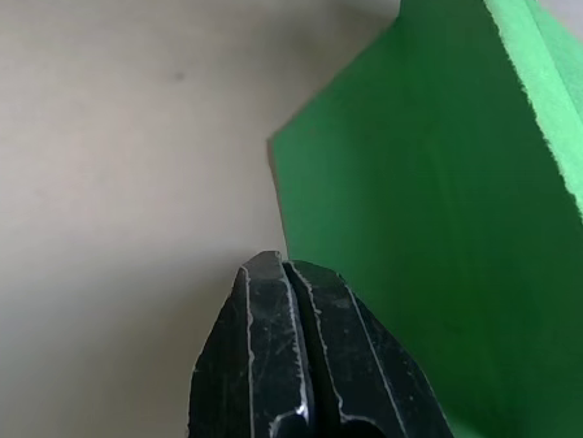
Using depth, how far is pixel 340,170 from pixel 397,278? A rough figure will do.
3 cm
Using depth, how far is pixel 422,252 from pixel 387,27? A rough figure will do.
6 cm
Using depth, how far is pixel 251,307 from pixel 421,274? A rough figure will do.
4 cm
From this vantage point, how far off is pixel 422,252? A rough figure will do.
10 cm
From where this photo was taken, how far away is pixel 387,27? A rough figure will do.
13 cm
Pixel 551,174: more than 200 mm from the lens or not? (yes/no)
No
